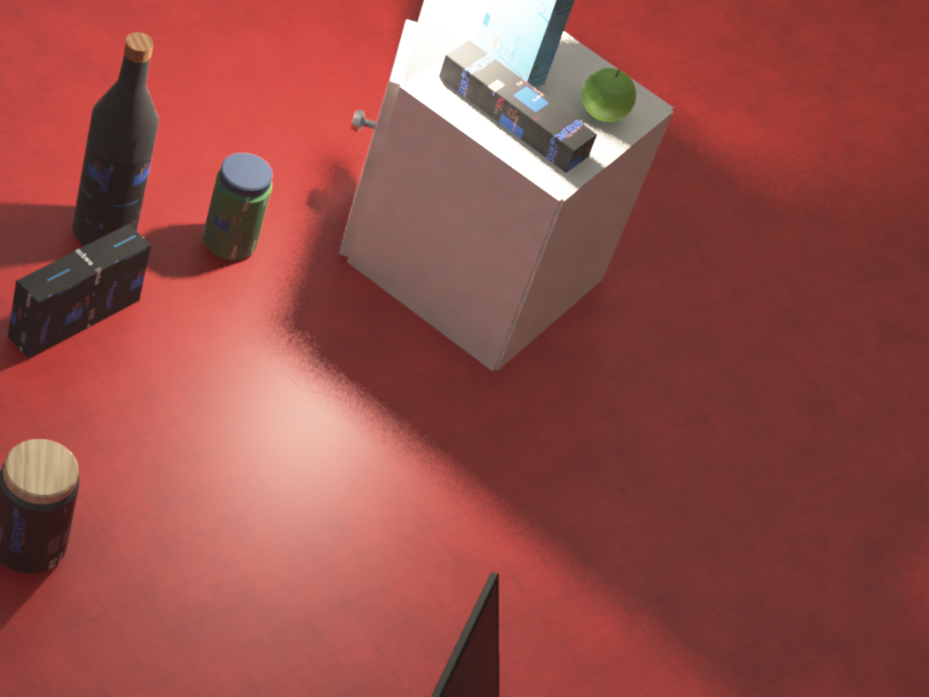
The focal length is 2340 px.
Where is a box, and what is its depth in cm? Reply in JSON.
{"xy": [517, 105], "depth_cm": 259.7}
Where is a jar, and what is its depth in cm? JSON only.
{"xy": [36, 505], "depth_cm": 234.3}
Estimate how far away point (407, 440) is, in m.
2.674
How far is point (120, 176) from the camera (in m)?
2.655
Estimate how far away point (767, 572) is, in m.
2.676
